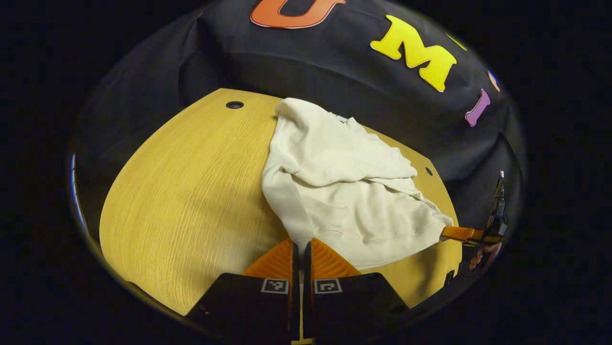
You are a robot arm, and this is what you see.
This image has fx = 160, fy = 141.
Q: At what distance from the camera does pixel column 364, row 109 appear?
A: 49.0 centimetres
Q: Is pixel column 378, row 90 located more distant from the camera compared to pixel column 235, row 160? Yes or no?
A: Yes
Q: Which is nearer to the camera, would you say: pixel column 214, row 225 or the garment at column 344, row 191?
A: Pixel column 214, row 225
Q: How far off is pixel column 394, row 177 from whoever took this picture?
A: 34.8 centimetres
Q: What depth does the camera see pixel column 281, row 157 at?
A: 26.6 centimetres
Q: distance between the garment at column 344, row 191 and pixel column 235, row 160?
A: 20.4 centimetres
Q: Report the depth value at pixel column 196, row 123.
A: 28.5 centimetres
